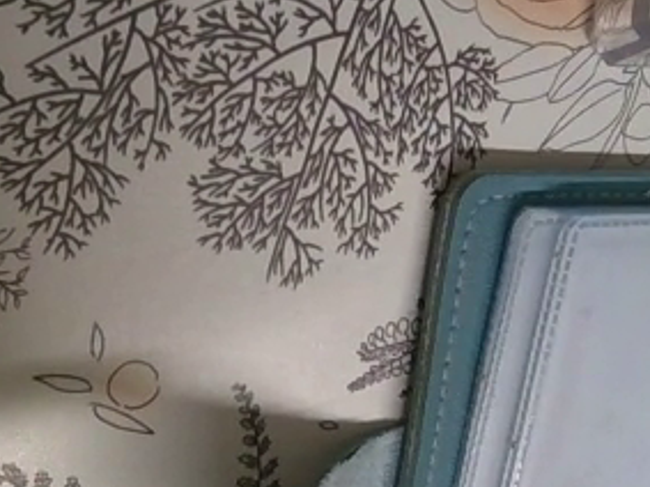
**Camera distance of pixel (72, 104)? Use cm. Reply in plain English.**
In camera coordinates, pixel (72, 104) has a depth of 10.4 cm.

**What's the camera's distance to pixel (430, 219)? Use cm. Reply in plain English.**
In this image, the depth of pixel (430, 219) is roughly 13.5 cm.

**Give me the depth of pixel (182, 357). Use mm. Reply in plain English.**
In this image, the depth of pixel (182, 357) is roughly 120 mm.

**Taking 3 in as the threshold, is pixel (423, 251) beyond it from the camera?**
Yes.

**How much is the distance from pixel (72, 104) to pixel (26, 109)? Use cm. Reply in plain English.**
The 3D distance between pixel (72, 104) and pixel (26, 109) comes to 0.5 cm.

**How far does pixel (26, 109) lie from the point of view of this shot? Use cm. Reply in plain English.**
In camera coordinates, pixel (26, 109) has a depth of 10.1 cm.

